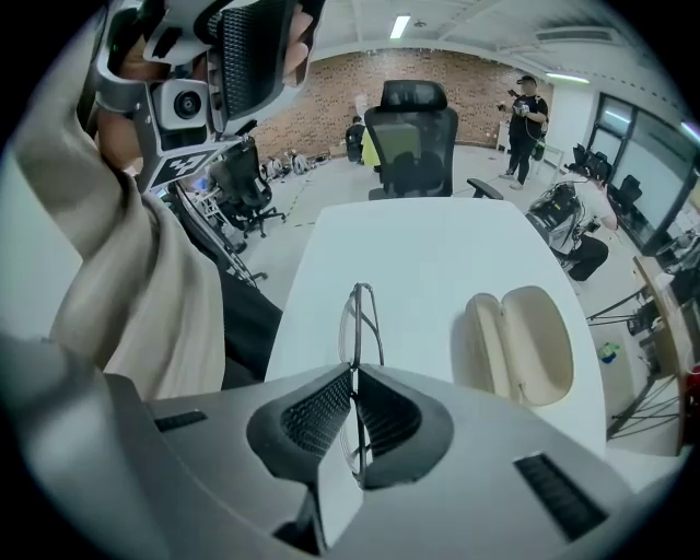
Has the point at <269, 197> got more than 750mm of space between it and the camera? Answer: Yes
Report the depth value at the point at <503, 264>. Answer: The picture puts the point at <503, 264> at a depth of 267mm.
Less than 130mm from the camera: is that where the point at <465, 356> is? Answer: No
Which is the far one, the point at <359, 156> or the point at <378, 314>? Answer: Of the point at <359, 156> and the point at <378, 314>, the camera is farther from the point at <359, 156>.
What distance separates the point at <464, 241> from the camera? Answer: Measured from the camera, the point at <464, 241> is 316mm away.
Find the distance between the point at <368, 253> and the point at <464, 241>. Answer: Straight-line distance, the point at <368, 253> to the point at <464, 241>: 214mm.
